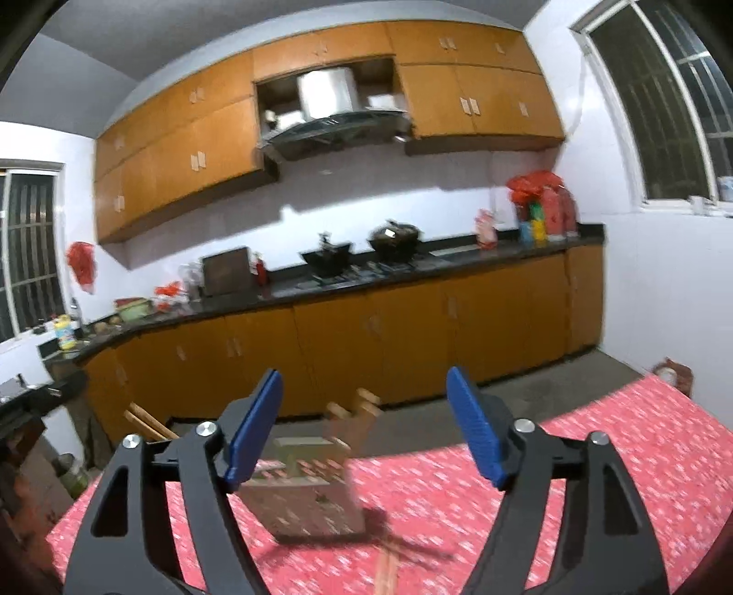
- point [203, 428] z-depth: 3.1 in
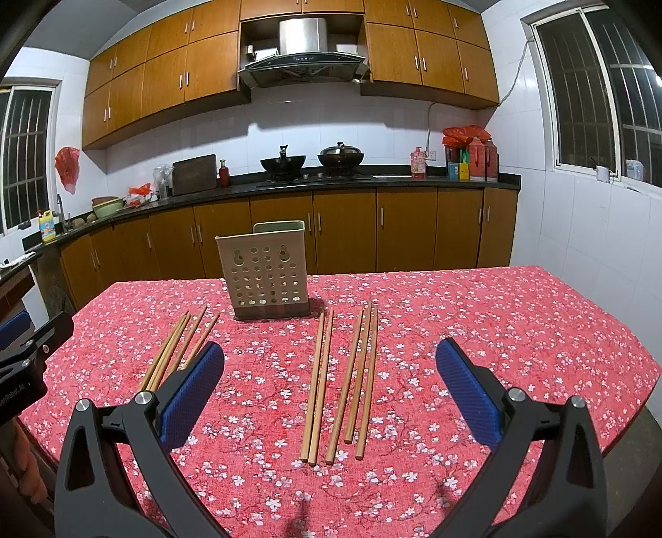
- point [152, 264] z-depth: 59.4 in
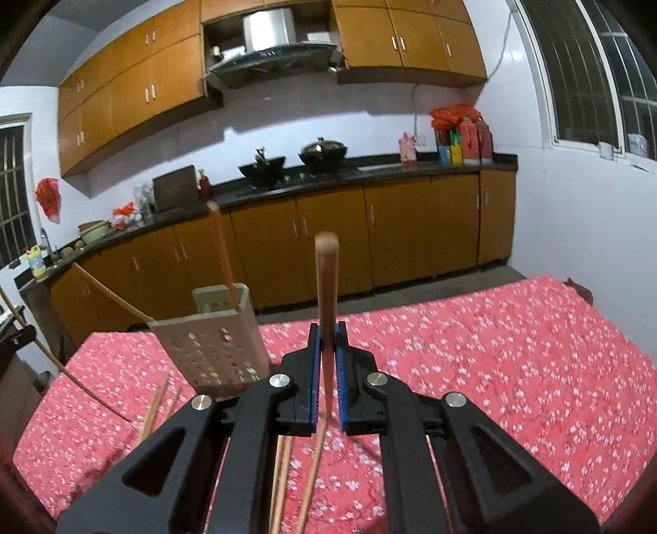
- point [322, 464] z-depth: 8.3 in
